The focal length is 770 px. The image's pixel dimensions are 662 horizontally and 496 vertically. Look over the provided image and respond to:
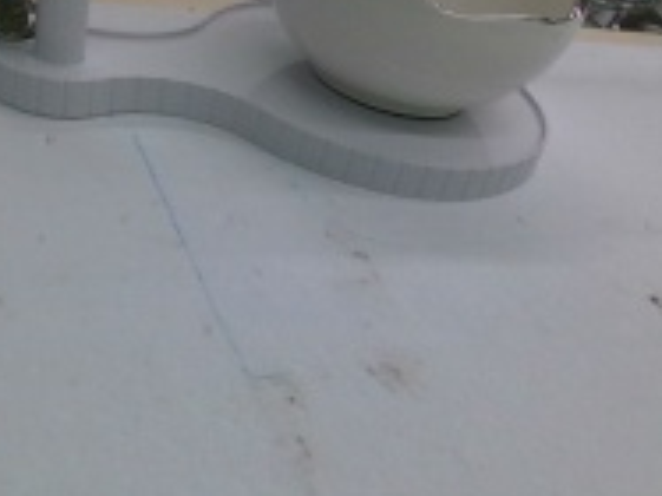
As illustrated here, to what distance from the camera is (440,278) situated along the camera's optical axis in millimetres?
272

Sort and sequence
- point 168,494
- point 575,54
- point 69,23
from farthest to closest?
1. point 575,54
2. point 69,23
3. point 168,494

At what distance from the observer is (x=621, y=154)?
1.319ft

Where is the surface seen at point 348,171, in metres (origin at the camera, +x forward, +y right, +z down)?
(0.304, 0.006, -0.030)

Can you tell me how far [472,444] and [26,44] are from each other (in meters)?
0.23

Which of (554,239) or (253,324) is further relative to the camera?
(554,239)

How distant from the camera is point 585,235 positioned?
12.79 inches

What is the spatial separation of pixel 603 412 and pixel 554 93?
254 mm

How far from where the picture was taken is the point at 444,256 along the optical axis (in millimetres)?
283

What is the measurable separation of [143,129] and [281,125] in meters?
0.05

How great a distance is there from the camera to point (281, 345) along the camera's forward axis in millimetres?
222

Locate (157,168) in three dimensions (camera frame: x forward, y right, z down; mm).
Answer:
(279, -64, -29)

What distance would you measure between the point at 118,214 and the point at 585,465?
0.16m

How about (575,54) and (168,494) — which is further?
(575,54)

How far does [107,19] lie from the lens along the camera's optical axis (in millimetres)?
345

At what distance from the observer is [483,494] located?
7.87 inches

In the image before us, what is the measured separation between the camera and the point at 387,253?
0.901ft

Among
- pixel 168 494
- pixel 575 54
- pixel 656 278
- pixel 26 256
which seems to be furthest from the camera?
pixel 575 54

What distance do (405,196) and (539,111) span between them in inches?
4.46

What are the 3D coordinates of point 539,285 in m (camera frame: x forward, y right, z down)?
(0.286, 0.074, 0.013)

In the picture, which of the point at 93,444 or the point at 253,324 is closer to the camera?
the point at 93,444

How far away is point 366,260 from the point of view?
0.881 ft

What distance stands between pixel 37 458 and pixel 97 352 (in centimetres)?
3.7
